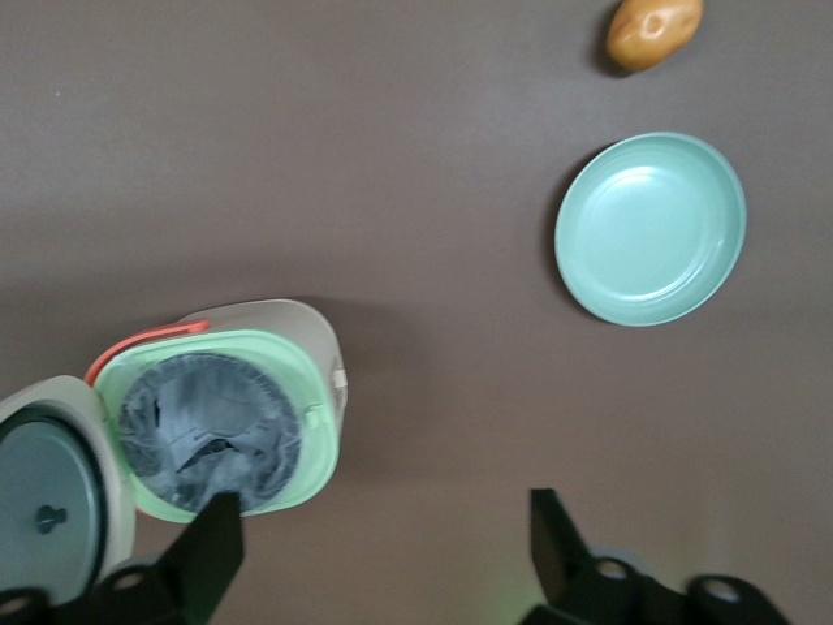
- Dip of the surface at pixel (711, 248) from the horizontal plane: 23 degrees
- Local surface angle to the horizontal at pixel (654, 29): 11 degrees
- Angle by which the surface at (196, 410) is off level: 8 degrees
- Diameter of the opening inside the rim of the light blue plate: 0.19 meters
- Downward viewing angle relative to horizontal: 76 degrees
